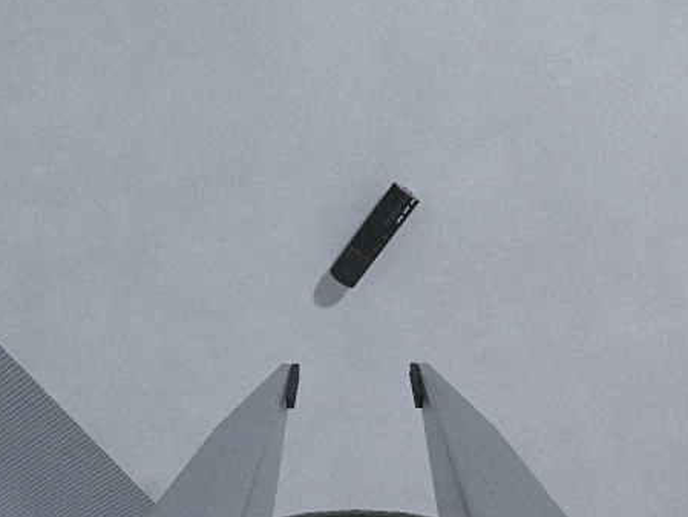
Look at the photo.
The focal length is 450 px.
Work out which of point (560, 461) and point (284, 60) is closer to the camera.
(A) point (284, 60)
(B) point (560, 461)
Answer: (A)
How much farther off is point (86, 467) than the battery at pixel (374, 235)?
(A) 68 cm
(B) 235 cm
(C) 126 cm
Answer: (C)
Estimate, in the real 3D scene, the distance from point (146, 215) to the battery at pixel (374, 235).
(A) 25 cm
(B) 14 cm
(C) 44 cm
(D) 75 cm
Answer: (B)
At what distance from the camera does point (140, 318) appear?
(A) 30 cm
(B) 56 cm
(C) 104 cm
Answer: (A)
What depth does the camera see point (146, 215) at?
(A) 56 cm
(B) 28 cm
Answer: (B)
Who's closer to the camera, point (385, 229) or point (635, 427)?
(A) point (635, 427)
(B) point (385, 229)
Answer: (B)
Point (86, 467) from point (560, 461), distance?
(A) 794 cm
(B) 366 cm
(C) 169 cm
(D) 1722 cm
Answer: (C)
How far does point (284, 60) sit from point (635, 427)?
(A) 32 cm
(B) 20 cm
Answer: (A)
